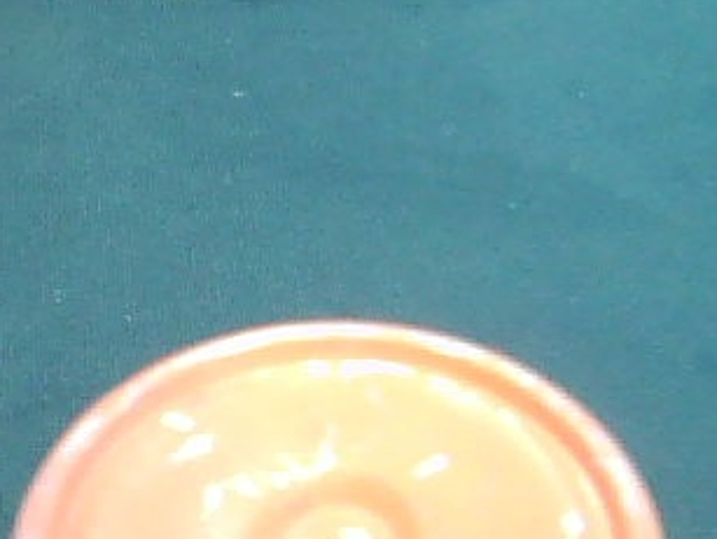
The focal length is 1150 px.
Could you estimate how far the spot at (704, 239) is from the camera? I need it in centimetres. 60.1 cm
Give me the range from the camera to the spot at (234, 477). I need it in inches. 3.4 in
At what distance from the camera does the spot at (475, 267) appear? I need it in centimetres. 57.6 cm
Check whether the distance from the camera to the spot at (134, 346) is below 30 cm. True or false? False
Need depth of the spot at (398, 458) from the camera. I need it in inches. 3.5 in
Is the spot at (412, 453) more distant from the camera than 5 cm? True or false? True
